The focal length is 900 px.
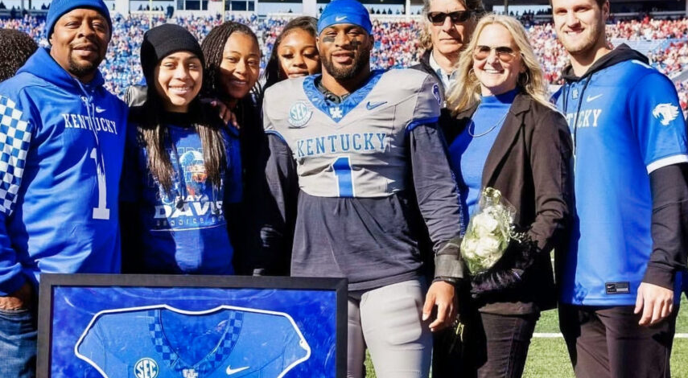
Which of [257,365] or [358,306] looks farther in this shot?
[358,306]

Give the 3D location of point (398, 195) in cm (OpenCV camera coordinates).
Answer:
(21, 3, 345)

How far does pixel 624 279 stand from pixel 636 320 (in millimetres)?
159

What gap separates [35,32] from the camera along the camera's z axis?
54334 mm

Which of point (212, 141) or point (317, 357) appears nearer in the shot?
point (317, 357)

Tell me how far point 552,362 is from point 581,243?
296 cm

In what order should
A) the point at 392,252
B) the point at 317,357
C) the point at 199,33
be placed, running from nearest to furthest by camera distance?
the point at 317,357 < the point at 392,252 < the point at 199,33

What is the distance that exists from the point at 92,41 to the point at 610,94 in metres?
1.96

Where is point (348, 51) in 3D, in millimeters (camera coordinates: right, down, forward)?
(18, -525, 3433)

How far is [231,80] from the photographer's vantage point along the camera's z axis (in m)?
3.94

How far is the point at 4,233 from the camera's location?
304 cm

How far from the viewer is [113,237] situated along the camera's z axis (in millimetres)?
3253

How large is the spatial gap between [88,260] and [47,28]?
905mm

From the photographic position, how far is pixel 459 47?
4281 millimetres

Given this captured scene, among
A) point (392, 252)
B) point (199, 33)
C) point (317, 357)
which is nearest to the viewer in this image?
point (317, 357)

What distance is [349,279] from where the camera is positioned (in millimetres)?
3376

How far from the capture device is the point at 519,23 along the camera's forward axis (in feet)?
12.1

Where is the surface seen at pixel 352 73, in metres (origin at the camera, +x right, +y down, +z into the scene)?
(0.03, -0.44, 3.44)

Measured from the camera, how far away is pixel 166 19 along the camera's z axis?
56.9m

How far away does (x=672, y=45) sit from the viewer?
48.2 m

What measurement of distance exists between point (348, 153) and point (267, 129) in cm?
40

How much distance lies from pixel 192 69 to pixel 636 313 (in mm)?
1921

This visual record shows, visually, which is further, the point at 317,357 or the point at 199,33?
the point at 199,33
